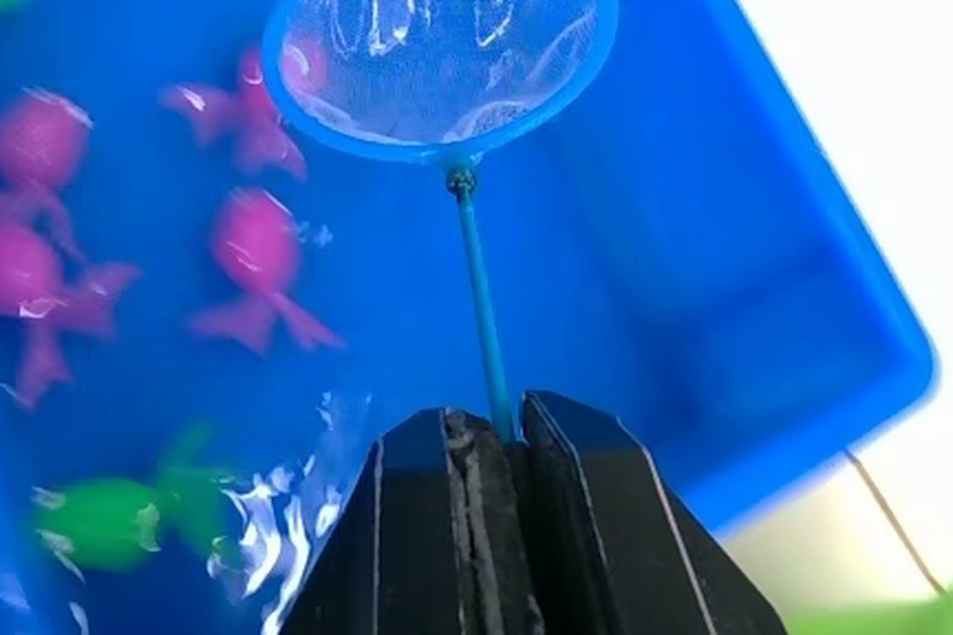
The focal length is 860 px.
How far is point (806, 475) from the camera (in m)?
0.17
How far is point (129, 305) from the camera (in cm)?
19.3
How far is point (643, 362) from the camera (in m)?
0.23
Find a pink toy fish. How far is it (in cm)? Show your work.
Position in the image: (254, 250)
Endpoints: (262, 351), (295, 225)
Apparent size = √((295 − 262)² + (351 − 225)²) = 130 px
Physical size ≈ 3.2 cm
Depth = focal length × physical size / apparent size = 860 × 3.2 / 130 = 21.2 cm
